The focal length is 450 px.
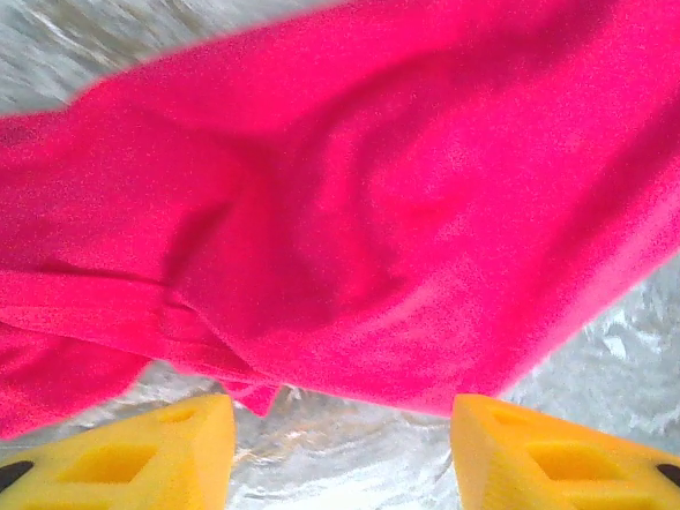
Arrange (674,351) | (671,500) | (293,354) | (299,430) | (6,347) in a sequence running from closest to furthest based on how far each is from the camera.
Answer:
1. (671,500)
2. (293,354)
3. (6,347)
4. (299,430)
5. (674,351)

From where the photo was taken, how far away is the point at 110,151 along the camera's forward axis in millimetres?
218

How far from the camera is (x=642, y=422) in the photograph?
426 millimetres

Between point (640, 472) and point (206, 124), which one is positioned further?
point (206, 124)

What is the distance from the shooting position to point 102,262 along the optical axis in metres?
0.205

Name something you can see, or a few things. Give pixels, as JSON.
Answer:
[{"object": "shirt", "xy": [342, 215]}]

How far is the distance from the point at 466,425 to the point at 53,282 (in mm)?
186

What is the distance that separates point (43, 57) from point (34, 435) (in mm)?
192

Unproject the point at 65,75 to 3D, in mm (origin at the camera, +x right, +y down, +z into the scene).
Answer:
(-149, -98, 241)

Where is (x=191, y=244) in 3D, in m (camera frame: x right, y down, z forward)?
(-0.070, -0.005, 0.212)

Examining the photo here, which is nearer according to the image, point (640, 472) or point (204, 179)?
point (640, 472)

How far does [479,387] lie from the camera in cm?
19.0

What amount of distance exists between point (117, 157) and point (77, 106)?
37 millimetres

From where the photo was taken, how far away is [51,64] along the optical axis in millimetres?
239

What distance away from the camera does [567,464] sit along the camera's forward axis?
7.2 cm

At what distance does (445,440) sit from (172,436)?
10.79 inches

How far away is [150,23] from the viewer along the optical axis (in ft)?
0.895

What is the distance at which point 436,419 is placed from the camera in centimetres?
31.0
